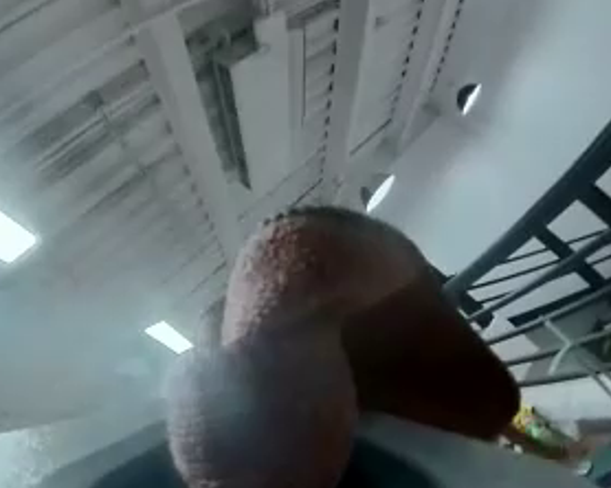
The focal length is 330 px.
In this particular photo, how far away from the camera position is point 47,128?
4.697ft

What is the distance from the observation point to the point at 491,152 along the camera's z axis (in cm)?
623.0

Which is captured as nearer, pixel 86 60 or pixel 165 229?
pixel 86 60

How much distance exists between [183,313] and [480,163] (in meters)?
5.882

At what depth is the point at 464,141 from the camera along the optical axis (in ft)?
20.749

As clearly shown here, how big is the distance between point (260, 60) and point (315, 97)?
154.4 centimetres

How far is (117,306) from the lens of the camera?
123.29 inches

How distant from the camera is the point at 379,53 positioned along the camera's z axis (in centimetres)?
378.5

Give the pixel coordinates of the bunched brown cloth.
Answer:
(284, 383)

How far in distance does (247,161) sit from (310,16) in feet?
4.493

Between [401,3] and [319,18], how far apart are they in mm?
1549

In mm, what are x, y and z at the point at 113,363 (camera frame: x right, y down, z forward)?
(-1979, 1301, 3035)

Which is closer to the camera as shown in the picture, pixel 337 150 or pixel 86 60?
pixel 86 60

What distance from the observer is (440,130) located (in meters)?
6.428

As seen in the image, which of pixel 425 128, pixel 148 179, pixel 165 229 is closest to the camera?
pixel 148 179

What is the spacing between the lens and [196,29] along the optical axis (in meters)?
1.767

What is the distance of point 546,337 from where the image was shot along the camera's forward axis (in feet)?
10.784

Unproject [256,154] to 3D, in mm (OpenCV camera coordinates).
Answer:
(-400, -741, 2678)
